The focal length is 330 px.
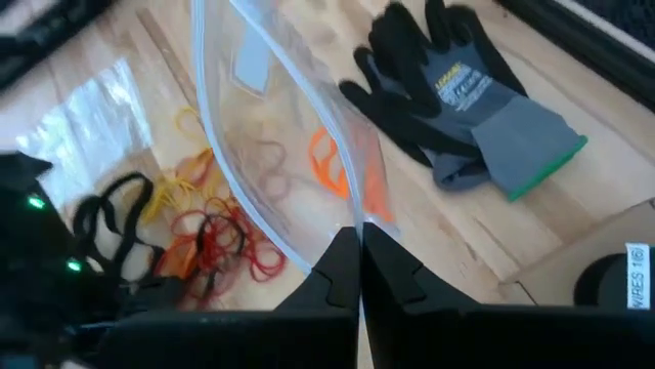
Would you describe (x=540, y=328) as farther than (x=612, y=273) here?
No

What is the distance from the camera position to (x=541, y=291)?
0.21 meters

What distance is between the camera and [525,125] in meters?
0.27

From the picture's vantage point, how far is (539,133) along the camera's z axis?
0.27m

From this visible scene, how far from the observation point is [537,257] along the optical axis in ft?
0.86

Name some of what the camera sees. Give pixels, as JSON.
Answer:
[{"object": "clear bag", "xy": [276, 133]}]

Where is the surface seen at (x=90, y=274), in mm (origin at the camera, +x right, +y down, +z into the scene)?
(-204, 78, 286)

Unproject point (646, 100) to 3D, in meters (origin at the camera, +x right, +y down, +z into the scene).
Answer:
(0.263, -0.068, 0.270)

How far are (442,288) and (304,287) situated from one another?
0.088 feet

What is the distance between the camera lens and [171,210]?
14.55 inches

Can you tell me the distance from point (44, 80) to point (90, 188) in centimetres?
23.8

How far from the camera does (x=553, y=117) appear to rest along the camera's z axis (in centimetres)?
26.7

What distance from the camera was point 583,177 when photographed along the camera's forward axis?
27.0 centimetres

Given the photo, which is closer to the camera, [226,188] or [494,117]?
[494,117]

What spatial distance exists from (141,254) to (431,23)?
391 mm

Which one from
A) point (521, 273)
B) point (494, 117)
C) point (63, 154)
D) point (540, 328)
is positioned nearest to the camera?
point (540, 328)

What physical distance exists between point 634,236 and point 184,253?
14.57 inches

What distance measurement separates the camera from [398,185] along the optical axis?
311 millimetres
